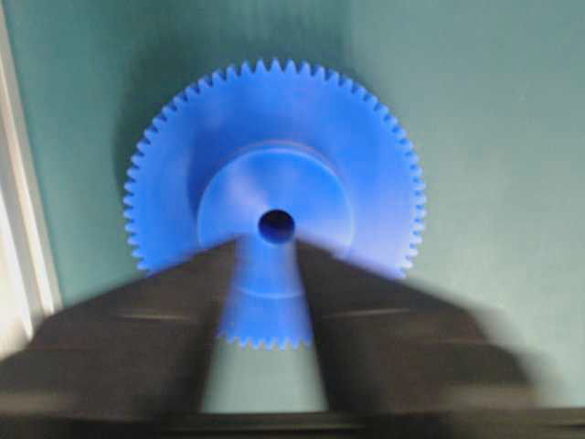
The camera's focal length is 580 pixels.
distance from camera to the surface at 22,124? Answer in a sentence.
The surface at 22,124 sits 0.204 m from the camera.

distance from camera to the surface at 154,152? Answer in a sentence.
The surface at 154,152 sits 0.200 m from the camera.

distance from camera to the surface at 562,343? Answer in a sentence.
The surface at 562,343 sits 0.246 m from the camera.

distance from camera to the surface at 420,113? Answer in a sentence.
The surface at 420,113 sits 0.213 m from the camera.

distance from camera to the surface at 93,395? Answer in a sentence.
The surface at 93,395 sits 0.087 m from the camera.

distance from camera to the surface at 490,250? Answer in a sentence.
The surface at 490,250 sits 0.231 m from the camera.

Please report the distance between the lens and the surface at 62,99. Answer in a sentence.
From the viewpoint of this photo, the surface at 62,99 is 0.207 m away.

